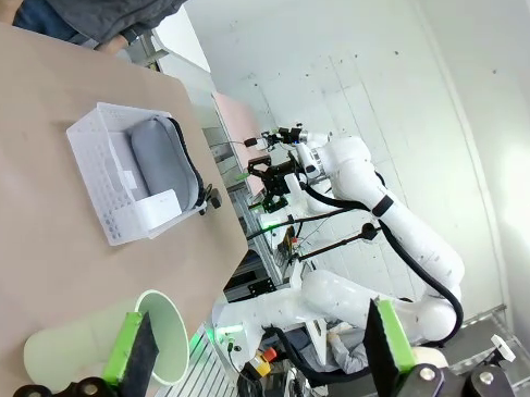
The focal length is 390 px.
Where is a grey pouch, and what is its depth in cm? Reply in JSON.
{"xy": [153, 152], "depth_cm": 73.5}
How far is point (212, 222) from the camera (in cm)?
103.1
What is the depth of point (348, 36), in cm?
301.6
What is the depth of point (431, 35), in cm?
273.8
